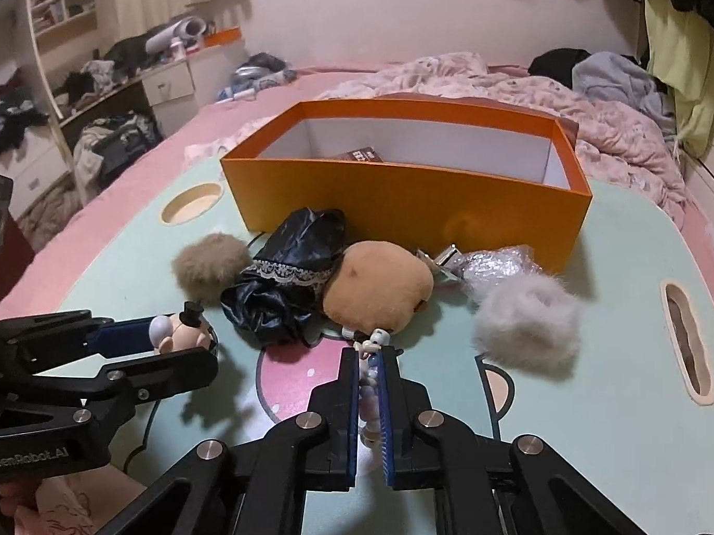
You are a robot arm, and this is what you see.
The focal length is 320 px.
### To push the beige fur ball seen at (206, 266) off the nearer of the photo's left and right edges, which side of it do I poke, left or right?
right

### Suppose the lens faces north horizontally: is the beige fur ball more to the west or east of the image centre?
west

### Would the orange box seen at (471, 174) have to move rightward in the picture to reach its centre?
no

